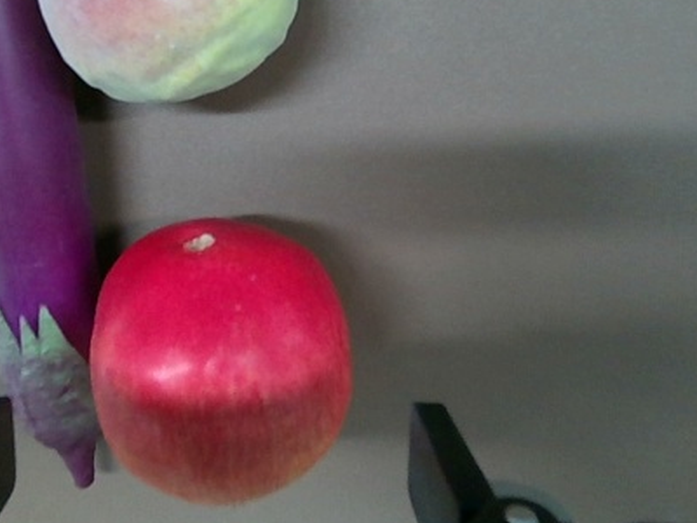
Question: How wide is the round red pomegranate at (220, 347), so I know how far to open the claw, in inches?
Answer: Best guess: 2.7 inches.

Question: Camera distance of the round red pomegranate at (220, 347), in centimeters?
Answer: That's 16.3 centimeters.

